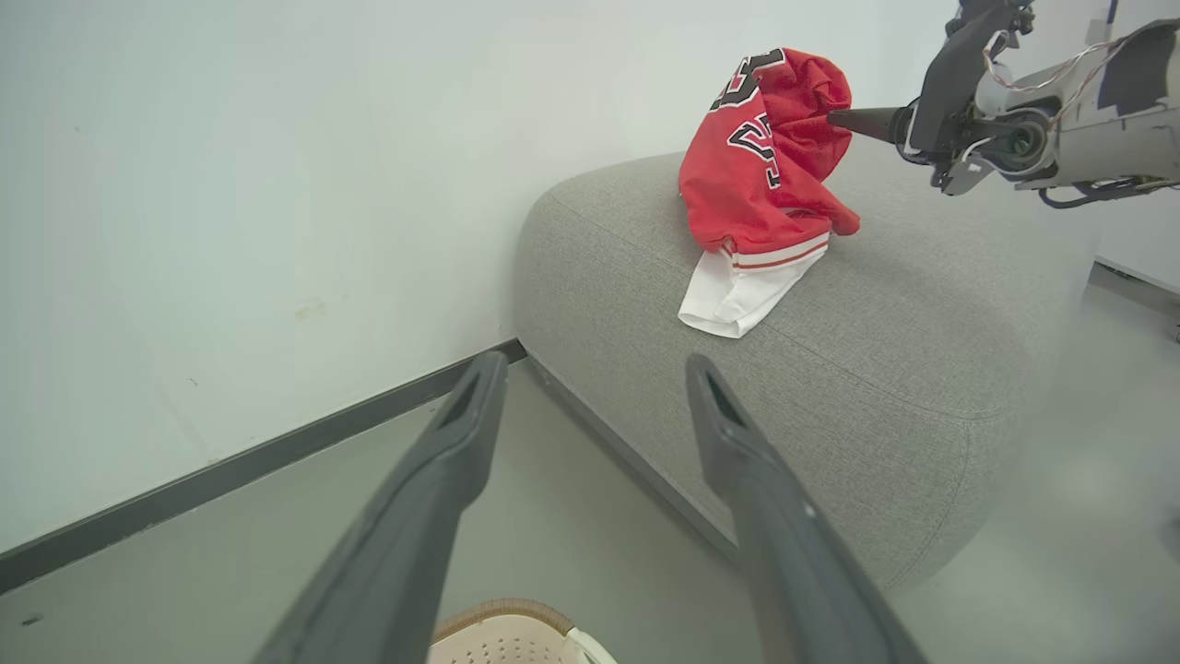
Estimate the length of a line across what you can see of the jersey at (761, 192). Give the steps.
Physical size: about 13.3 cm
Endpoints: (679, 192), (831, 193)
Apparent size = sqrt((831 - 679)^2 + (193 - 192)^2) = 152 px
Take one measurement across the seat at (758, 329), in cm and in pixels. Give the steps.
Physical size: about 53.8 cm
Endpoints: (516, 252), (1024, 415)
Apparent size = sqrt((1024 - 516)^2 + (415 - 252)^2) = 534 px
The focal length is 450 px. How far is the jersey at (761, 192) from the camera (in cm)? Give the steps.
Depth = focal length * physical size / apparent size = 450 * 13.3 / 152 = 39.4 cm
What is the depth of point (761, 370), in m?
0.38
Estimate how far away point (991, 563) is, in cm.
52.4
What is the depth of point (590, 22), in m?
0.55
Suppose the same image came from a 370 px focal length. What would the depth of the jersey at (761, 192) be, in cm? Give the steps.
Depth = focal length * physical size / apparent size = 370 * 13.3 / 152 = 32.4 cm
